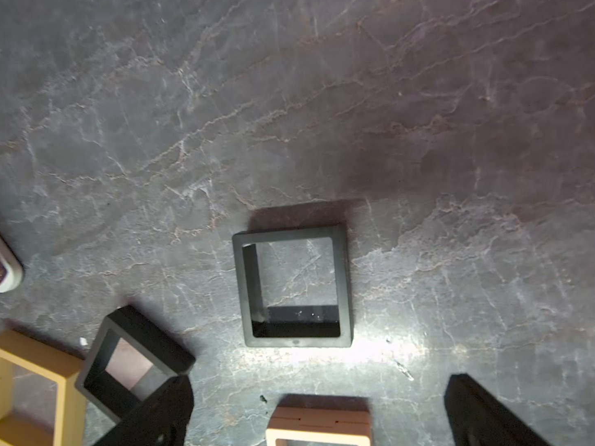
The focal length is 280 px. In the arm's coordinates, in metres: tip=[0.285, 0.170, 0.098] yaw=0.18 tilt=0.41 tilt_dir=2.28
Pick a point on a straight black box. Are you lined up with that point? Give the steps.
Straight black box: at (293, 284)
Where the gripper would land: (343, 306)
Gap right in the image ≈ -0.035 m
Gap up in the image ≈ 0.008 m
Image right, in the arm's axes = (cos(yaw), sin(yaw)) = (cos(0.18), sin(0.18)) = (0.984, 0.179)
Image up, in the arm's axes = (-sin(yaw), cos(yaw)) = (-0.179, 0.984)
Move = gap right × image right + gap up × image up = -0.035 × (0.984, 0.179) + 0.008 × (-0.179, 0.984) = (-0.036, 0.002) m
Target = tip + move = (0.285, 0.170) + (-0.036, 0.002) = (0.249, 0.172) m
Length of the move = √((-0.036)² + 0.002²) = 0.036 m
Lined up (within 0.02 m)? 0.036 ≥ 0.02, so no
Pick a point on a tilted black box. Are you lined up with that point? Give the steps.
Tilted black box: at (134, 364)
Where the gripper would land: (343, 306)
Gap right in the image ≈ -0.172 m
Gap up in the image ≈ -0.063 m
Image right, in the arm's axes = (cos(yaw), sin(yaw)) = (cos(0.18), sin(0.18)) = (0.984, 0.179)
Image up, in the arm's axes = (-sin(yaw), cos(yaw)) = (-0.179, 0.984)
Move = gap right × image right + gap up × image up = -0.172 × (0.984, 0.179) + (-0.063) × (-0.179, 0.984) = (-0.158, -0.093) m
Target = tip + move = (0.285, 0.170) + (-0.158, -0.093) = (0.127, 0.077) m
Length of the move = √((-0.158)² + (-0.093)²) = 0.183 m
Lined up (within 0.02 m)? 0.183 ≥ 0.02, so no
